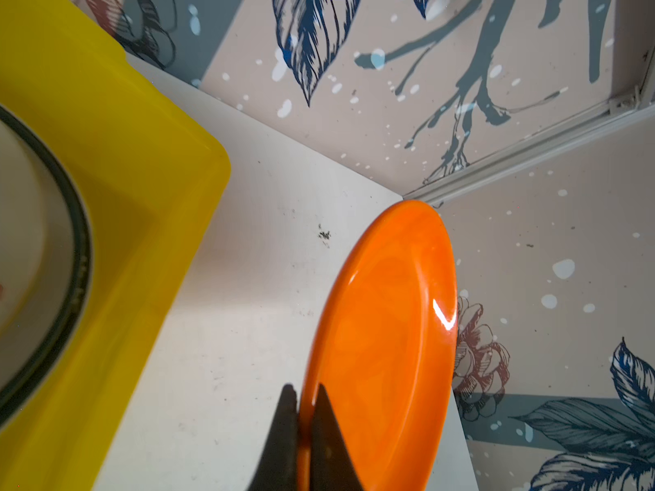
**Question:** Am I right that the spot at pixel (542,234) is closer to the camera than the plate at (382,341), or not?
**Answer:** Nope

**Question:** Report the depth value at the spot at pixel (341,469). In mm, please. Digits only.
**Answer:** 63

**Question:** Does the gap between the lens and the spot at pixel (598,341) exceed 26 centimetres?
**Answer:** Yep

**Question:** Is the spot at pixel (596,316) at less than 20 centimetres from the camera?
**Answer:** Nope

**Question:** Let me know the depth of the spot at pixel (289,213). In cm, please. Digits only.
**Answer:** 35.9

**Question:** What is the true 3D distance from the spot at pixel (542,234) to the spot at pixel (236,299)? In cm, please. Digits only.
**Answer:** 59.7

